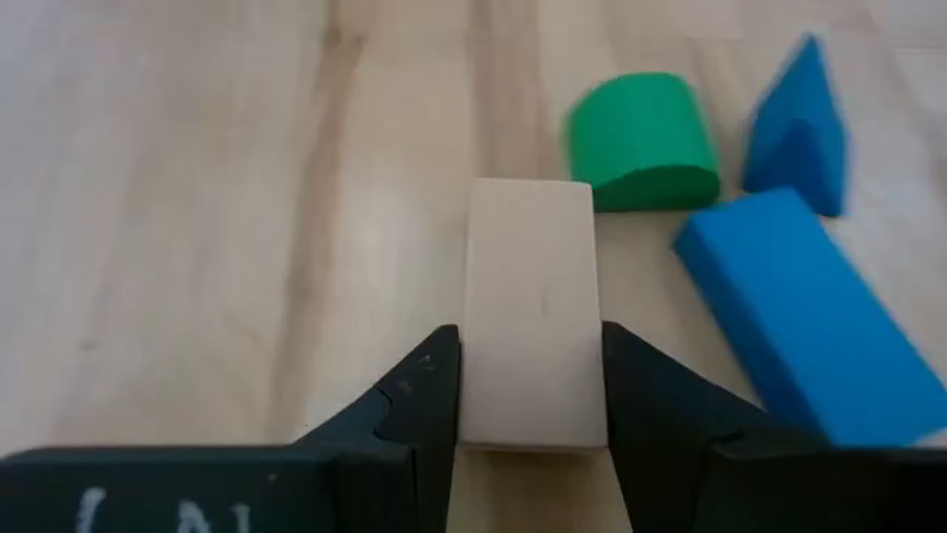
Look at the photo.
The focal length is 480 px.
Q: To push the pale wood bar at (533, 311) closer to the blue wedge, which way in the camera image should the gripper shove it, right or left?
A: Right.
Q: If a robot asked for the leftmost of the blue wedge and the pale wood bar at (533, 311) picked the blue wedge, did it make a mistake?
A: Yes.
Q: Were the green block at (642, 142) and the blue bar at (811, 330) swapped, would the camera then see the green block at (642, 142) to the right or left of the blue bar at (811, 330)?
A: Right.
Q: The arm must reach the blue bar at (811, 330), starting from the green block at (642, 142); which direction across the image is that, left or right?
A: Right.
